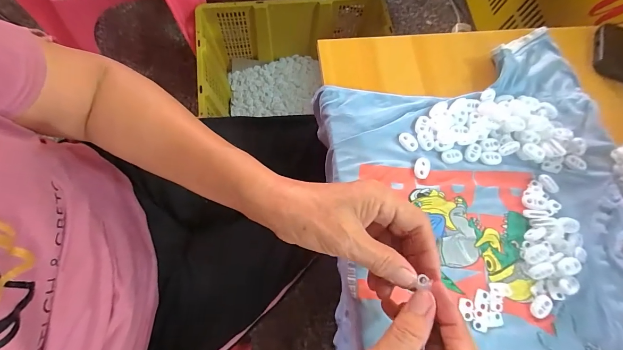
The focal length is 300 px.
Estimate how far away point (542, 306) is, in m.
0.285
